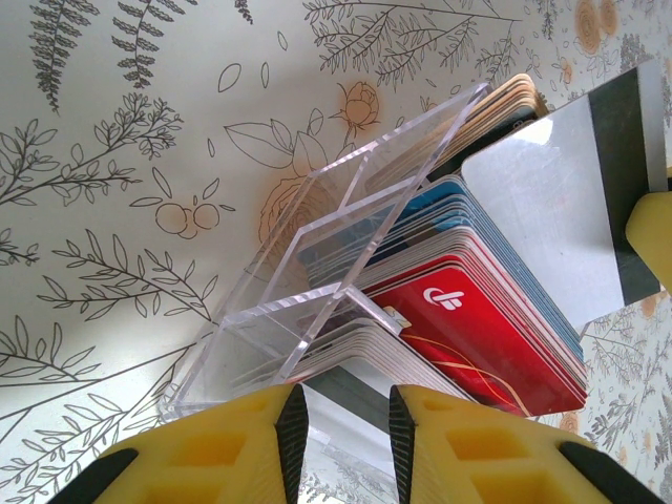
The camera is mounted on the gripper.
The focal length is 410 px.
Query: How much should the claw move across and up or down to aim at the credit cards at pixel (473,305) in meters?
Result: Right 0.032 m; up 0.014 m
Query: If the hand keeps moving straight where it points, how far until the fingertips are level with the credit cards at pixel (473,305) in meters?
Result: 0.019 m
